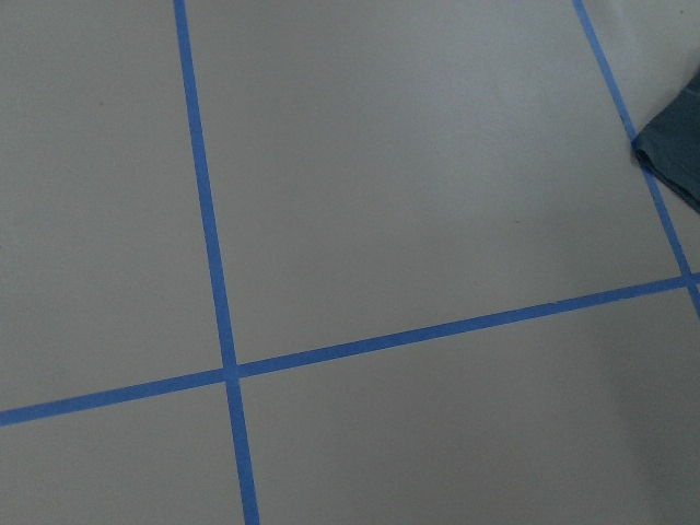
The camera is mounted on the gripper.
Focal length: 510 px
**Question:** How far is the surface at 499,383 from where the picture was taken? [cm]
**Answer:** Close to 40.2 cm.

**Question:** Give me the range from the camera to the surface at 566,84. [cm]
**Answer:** Maybe 49.6 cm.

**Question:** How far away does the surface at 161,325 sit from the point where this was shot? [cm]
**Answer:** Approximately 38.1 cm.

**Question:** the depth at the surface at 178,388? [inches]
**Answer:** Roughly 14.6 in from the viewpoint.

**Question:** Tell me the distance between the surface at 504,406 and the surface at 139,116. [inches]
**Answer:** Roughly 15.0 in in a straight line.

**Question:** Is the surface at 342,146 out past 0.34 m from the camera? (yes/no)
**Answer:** Yes

